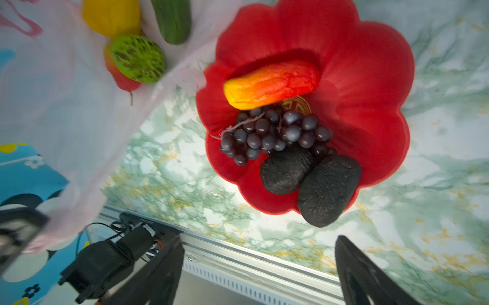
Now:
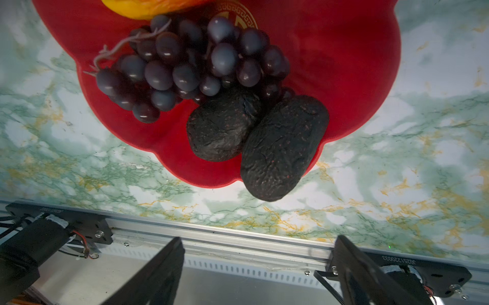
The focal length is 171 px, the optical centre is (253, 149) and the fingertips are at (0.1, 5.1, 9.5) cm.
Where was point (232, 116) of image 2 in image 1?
[294, 166]
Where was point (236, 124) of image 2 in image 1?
[296, 171]
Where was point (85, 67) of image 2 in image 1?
[211, 132]
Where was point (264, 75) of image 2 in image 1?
[315, 140]
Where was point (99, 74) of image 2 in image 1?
[223, 139]
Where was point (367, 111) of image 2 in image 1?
[390, 168]
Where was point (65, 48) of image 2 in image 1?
[204, 124]
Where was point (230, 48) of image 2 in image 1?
[297, 127]
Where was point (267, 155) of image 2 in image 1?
[318, 192]
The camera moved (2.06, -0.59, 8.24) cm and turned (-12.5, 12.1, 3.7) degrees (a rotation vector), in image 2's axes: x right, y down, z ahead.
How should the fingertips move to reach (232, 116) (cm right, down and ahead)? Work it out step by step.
Same point in image 1: (294, 166)
Lens distortion: small
Without the rotation = (294, 166) rotated by (12.5, -12.1, -3.7) degrees = (257, 127)
Parallax in x = 257 − 232 = 25 px
Pixels from centre = 257 − 253 = 4 px
Depth = (focal length × move right − pixels from centre × move ahead) / parallax = (171 × 2.06 − 4 × 8.24) / 25 = (352.26 − 32.96) / 25 = 319.3 / 25 = 12.8 cm
Right of the camera ≈ -1.6 cm
Down from the camera ≈ -2.3 cm
Offset = (right, down, depth) − fingertips = (-1.6, -2.3, 12.8) − (0.1, 5.1, 9.5) = (-1.7, -7.4, 3.3) cm
Would closing now pinch that exact spot? no
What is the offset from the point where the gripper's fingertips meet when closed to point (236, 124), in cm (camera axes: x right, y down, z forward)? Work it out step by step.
Same point in image 1: (296, 171)
Lens distortion: small
Without the rotation = (296, 171) rotated by (12.5, -12.1, -3.7) degrees = (259, 132)
Parallax in x = 259 − 236 = 23 px
Pixels from centre = 259 − 253 = 6 px
Depth = (focal length × move right − pixels from centre × move ahead) / parallax = (171 × 2.06 − 6 × 8.24) / 23 = (352.26 − 49.44) / 23 = 302.82 / 23 = 13.2 cm
Right of the camera = (x − centre x) × depth / focal length = (236 − 253) × 13.2 / 171 = -1.3 cm
Down from the camera = (y − centre y) × depth / focal length = (124 − 149) × 13.2 / 171 = -1.9 cm
Offset = (right, down, depth) − fingertips = (-1.3, -1.9, 13.2) − (0.1, 5.1, 9.5) = (-1.4, -7.0, 3.7) cm
Would closing now pinch that exact spot? no
